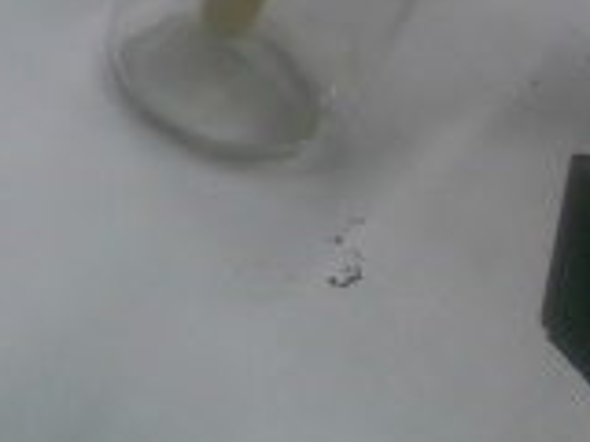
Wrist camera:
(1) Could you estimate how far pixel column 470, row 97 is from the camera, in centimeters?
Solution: The camera is 32.0 cm from pixel column 470, row 97.
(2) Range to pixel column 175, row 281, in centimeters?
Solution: Pixel column 175, row 281 sits about 20.8 cm away.
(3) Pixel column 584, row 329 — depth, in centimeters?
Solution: Depth: 9.8 cm.
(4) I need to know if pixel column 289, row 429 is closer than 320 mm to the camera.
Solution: Yes.
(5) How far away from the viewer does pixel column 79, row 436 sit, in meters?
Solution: 0.171 m.
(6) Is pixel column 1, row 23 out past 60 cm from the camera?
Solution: No.
